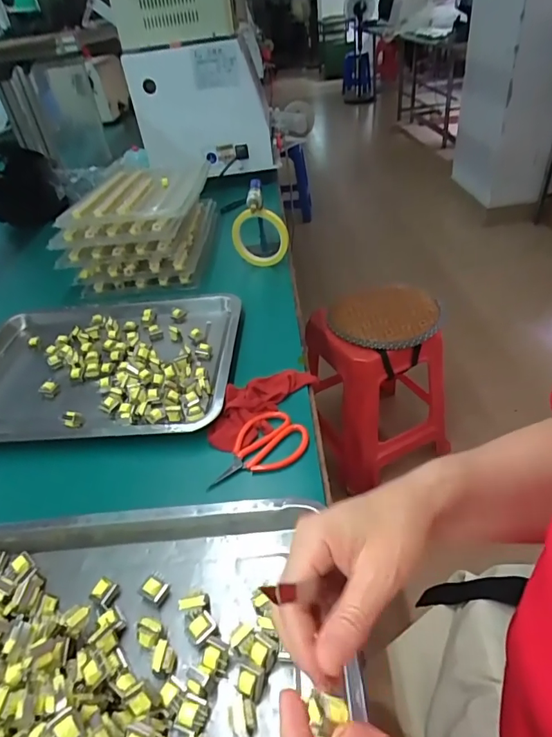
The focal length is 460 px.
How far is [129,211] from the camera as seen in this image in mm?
701

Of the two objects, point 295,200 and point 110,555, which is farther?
point 295,200

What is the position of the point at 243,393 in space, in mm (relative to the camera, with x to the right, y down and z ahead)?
(-37, 28, 524)

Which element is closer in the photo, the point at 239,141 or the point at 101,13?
the point at 239,141

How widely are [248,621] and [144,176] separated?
76.8 centimetres

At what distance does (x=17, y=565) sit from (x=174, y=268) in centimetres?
49.6

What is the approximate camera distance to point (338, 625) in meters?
0.24

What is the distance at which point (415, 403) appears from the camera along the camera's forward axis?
4.781 feet

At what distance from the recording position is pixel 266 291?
0.84m

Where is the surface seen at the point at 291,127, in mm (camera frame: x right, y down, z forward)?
(44, -705, 1340)

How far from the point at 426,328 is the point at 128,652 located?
2.960ft

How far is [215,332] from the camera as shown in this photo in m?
0.70

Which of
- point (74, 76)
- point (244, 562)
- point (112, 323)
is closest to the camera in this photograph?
point (244, 562)

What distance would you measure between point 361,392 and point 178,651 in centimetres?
81.8

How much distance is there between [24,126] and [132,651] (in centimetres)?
122.6

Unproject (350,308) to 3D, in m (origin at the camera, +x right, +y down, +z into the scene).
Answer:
(0.181, -0.144, 1.100)

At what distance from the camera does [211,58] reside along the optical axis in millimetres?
961

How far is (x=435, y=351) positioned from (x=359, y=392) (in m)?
0.21

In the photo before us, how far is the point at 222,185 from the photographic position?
1119 millimetres

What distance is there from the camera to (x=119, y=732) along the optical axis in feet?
0.95

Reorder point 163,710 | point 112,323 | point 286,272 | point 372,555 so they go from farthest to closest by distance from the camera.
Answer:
point 286,272
point 112,323
point 163,710
point 372,555

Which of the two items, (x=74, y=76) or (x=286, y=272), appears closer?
(x=286, y=272)

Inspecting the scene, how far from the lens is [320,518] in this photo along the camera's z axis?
26.9 cm
